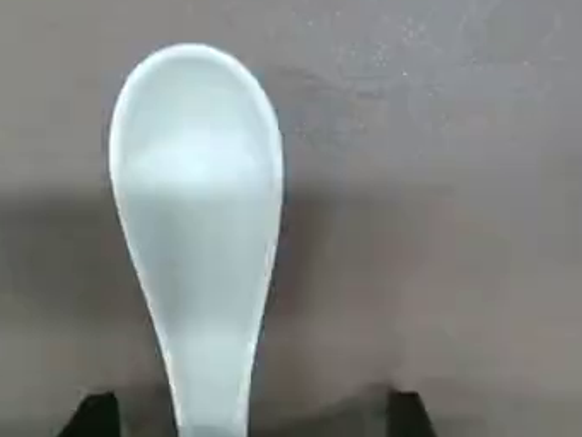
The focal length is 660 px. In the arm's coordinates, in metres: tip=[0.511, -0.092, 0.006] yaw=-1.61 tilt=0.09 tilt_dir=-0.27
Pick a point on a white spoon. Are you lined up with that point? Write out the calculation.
White spoon: at (198, 198)
Spot straight below the gripper: (257, 413)
Error right in the picture ~ -0.012 m
Error up in the picture ~ 0.052 m
Picture right, in the arm's axes = (cos(yaw), sin(yaw)) = (cos(-1.61), sin(-1.61)) = (-0.039, -0.999)
Picture up, in the arm's axes = (-sin(yaw), cos(yaw)) = (0.999, -0.039)
Move = error right * picture right + error up * picture up = -0.012 * (-0.039, -0.999) + 0.052 * (0.999, -0.039) = (0.052, 0.010) m
Target = tip + move = (0.511, -0.092) + (0.052, 0.010) = (0.563, -0.082) m
Distance to move = sqrt(0.052**2 + 0.010**2) = 0.053 m
Lined up (within 0.02 m)? 0.053 >= 0.02, so no
